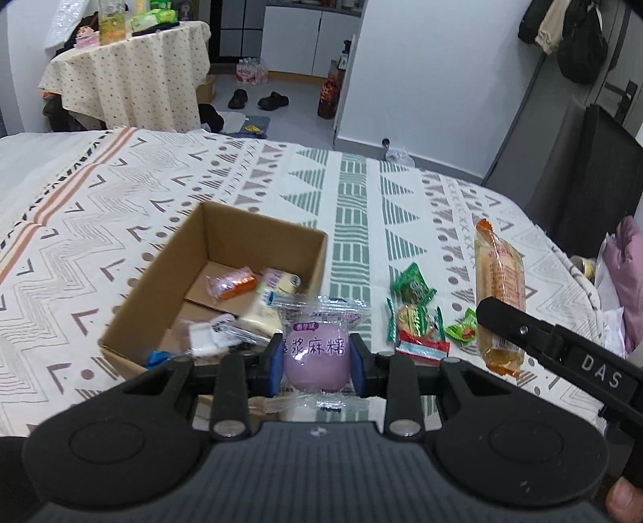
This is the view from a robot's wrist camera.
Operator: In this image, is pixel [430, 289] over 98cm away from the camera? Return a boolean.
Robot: False
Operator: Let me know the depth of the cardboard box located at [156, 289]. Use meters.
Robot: 0.266m.
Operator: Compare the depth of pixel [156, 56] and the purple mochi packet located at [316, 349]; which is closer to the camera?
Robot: The purple mochi packet located at [316, 349].
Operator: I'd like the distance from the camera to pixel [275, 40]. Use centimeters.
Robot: 201.2cm.
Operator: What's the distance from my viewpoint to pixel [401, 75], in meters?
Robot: 1.199m.
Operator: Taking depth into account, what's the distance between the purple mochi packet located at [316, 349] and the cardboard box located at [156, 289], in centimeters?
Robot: 20.9cm.
